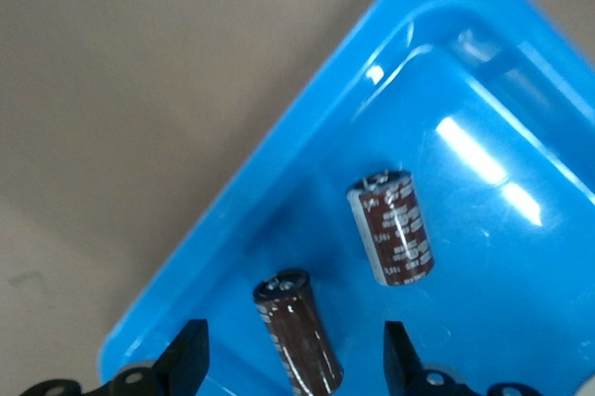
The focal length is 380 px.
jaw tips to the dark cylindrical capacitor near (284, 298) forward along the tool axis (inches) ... 0.6
